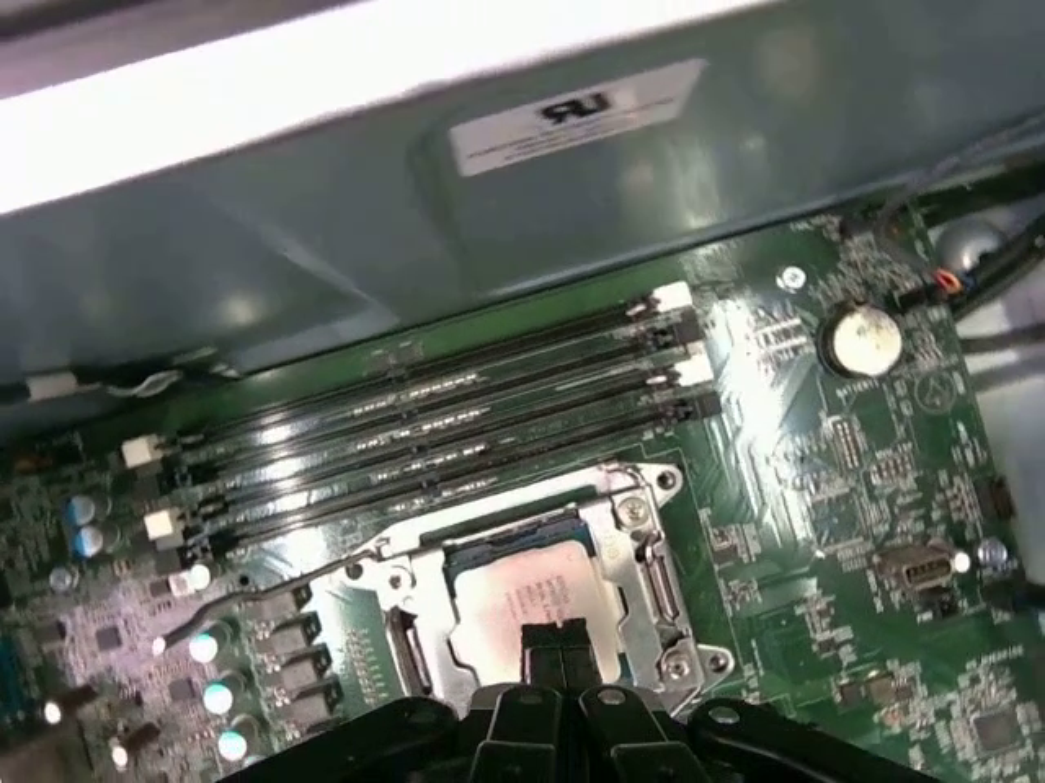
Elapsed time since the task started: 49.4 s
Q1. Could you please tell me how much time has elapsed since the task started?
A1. 49.4 seconds

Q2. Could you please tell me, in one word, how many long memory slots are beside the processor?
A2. Four

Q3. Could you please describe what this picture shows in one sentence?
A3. A black gripper is positioned over a processor on a green computer motherboard, with memory slots nearby and a grey metal panel behind.

Q4. How wide does the round battery located at [861, 338] measure?
A4. approx. 2.3 cm

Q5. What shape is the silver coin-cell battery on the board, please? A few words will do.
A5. Round and flat, like a disc

